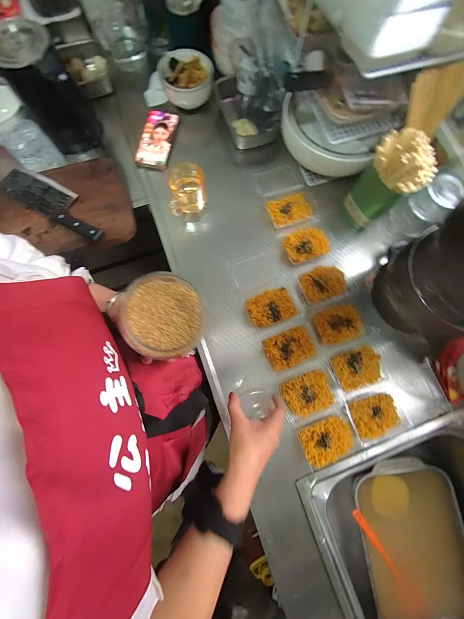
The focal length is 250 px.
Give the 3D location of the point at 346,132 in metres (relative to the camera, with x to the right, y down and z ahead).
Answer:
(0.231, -0.357, 0.495)

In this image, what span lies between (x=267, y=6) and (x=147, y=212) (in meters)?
0.462

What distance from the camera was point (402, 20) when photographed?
12.52 inches

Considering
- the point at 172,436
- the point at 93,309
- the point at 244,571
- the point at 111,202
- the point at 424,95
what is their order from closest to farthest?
the point at 93,309 < the point at 172,436 < the point at 424,95 < the point at 111,202 < the point at 244,571

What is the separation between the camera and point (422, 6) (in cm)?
31.1

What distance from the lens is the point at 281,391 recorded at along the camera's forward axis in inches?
19.34

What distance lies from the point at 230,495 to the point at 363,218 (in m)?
0.587

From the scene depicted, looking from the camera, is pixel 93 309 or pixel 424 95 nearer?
pixel 93 309

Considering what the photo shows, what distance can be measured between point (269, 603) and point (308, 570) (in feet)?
0.940

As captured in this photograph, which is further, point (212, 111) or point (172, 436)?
point (212, 111)

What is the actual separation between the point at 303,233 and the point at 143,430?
19.42 inches

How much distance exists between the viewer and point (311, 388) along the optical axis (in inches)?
19.05

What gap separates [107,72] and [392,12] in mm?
663

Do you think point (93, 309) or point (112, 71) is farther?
point (112, 71)

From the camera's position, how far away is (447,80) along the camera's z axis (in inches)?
16.37

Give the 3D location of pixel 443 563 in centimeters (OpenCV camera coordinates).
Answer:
(49.6, 59.7, 57.5)

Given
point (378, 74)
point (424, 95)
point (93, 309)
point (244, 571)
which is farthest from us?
point (244, 571)

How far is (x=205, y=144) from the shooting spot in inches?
28.96

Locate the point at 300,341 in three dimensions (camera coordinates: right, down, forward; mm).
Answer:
(142, 67, 509)

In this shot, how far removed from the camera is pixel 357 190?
550mm

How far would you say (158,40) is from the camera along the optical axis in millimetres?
639

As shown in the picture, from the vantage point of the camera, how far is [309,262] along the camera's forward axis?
55.1cm

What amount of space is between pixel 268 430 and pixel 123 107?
0.860 metres
